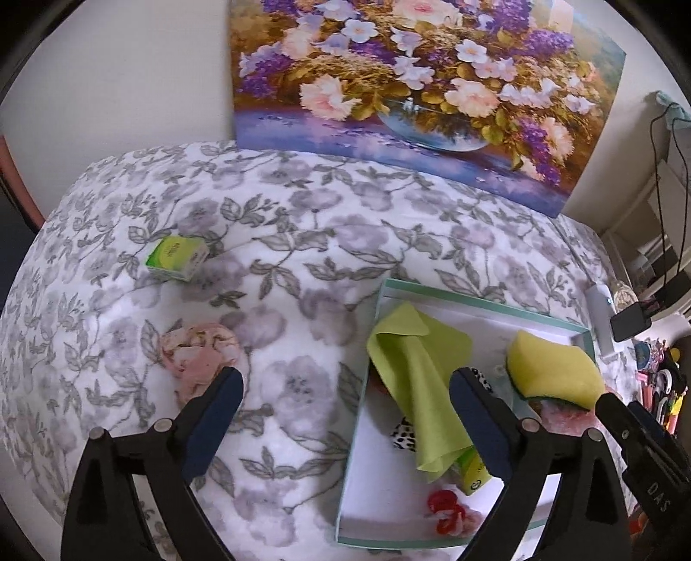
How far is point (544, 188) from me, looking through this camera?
33.3 cm
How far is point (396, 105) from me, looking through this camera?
29.7 cm
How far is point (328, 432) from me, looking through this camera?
20.2 cm
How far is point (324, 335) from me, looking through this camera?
24.2 cm
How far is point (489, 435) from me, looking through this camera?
7.1 cm
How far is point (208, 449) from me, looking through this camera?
7.2 cm
